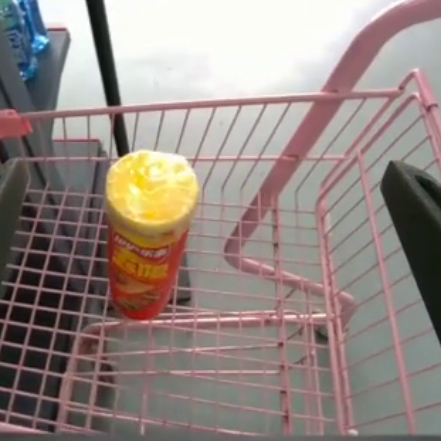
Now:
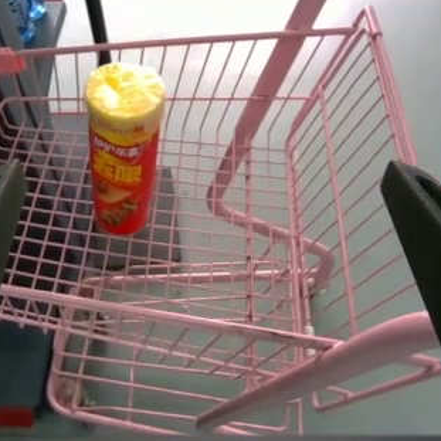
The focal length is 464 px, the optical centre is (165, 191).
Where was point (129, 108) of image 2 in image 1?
[158, 213]
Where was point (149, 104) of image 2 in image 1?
[181, 206]
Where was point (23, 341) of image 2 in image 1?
[26, 396]
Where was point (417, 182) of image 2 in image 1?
on the gripper
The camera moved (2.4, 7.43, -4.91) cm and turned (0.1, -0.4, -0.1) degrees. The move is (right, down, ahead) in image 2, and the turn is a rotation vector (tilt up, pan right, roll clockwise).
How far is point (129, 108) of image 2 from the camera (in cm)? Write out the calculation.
In image 1: (158, 213)
Lens distortion: small
Corrected for the turn = (158, 213) rotated by (-0.1, 0.4, 0.1) degrees = (161, 214)
Disparity in y = 214 - 108 = 106 px
Pixels from centre = 214 - 191 = 23 px
Depth = (focal length × move down - pixels from centre × move ahead) / disparity = (464 × 7.43 - 23 × (-4.91)) / 106 = (3447.52 - (-112.93)) / 106 = 3560.45 / 106 = 33.6 cm
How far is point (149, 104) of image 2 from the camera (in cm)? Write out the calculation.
In image 1: (181, 206)
Lens distortion: small
Corrected for the turn = (181, 206) rotated by (-0.1, 0.4, 0.1) degrees = (184, 207)
Disparity in y = 207 - 104 = 103 px
Pixels from centre = 207 - 191 = 16 px
Depth = (focal length × move down - pixels from centre × move ahead) / disparity = (464 × 7.43 - 16 × (-4.91)) / 103 = (3447.52 - (-78.56)) / 103 = 3526.08 / 103 = 34.2 cm
